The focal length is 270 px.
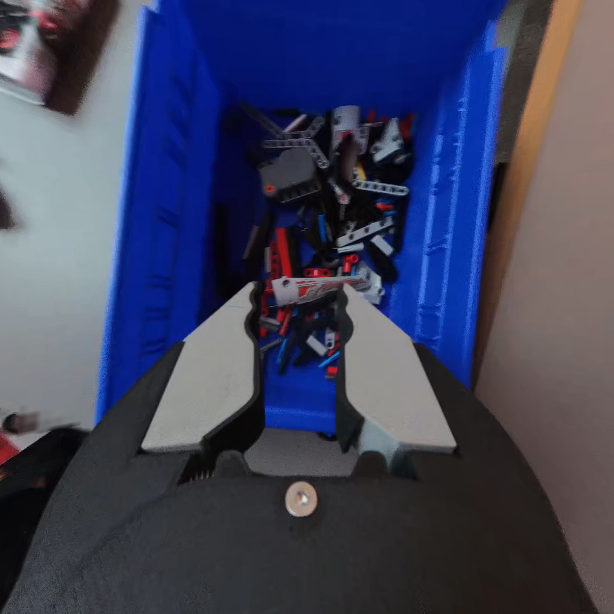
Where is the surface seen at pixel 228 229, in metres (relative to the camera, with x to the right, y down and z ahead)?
(-0.075, -0.072, 0.256)

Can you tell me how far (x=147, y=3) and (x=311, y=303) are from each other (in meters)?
0.328

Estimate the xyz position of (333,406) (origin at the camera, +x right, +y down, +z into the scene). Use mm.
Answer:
(23, 89, 241)

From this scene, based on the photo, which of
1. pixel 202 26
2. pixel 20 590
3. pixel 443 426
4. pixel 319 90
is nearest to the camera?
pixel 20 590

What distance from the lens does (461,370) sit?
0.167 metres

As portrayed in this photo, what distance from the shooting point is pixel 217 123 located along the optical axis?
24.9cm

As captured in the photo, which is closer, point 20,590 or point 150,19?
point 20,590

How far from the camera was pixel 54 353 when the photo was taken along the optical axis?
25.0cm

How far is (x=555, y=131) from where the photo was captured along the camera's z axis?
0.697ft

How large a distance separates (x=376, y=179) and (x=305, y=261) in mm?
101

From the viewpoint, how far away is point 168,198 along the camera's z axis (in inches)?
7.46

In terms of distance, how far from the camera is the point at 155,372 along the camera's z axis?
7.9 centimetres

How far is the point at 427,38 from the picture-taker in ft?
0.627

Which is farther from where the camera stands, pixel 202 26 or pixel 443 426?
pixel 202 26

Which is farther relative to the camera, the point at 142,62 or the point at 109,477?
the point at 142,62

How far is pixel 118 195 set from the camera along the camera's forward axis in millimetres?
255

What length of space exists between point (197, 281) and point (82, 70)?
0.773 feet

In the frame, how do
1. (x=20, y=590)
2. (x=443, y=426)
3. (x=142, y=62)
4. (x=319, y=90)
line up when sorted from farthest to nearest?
1. (x=319, y=90)
2. (x=142, y=62)
3. (x=443, y=426)
4. (x=20, y=590)

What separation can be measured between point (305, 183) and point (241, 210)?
6.7 centimetres

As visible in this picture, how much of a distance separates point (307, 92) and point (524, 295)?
0.244m

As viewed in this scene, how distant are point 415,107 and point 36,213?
365 mm

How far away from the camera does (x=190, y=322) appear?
236mm

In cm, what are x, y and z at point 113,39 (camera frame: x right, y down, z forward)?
(-18.6, -25.5, 26.1)
